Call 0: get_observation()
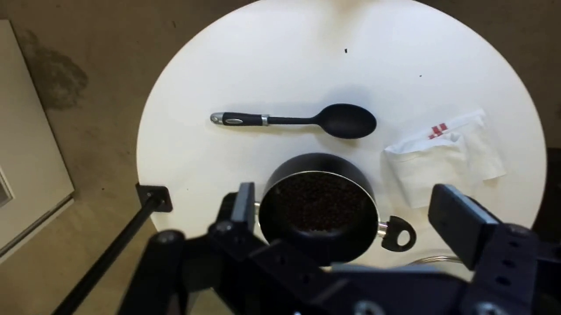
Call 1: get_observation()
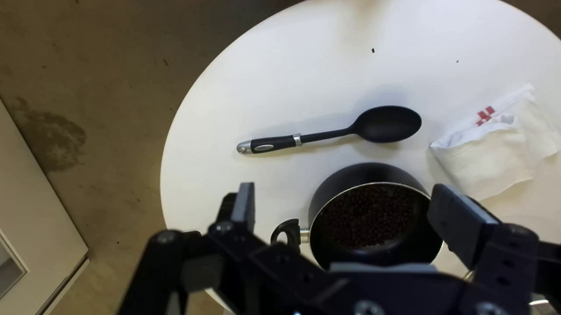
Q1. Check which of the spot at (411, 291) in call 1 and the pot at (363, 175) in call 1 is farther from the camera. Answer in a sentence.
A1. Measured from the camera, the farther of the spot at (411, 291) in call 1 and the pot at (363, 175) in call 1 is the pot at (363, 175) in call 1.

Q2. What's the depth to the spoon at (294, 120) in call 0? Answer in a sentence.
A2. The spoon at (294, 120) in call 0 sits 645 mm from the camera.

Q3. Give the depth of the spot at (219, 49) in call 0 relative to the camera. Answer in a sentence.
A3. From where the picture was taken, the spot at (219, 49) in call 0 is about 634 mm away.

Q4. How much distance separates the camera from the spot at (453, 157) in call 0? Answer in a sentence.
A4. The spot at (453, 157) in call 0 sits 611 mm from the camera.

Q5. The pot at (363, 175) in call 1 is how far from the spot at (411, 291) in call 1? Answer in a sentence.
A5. The spot at (411, 291) in call 1 and the pot at (363, 175) in call 1 are 506 mm apart.

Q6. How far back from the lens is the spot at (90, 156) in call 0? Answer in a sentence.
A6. The spot at (90, 156) in call 0 appears at a camera distance of 1851 mm.

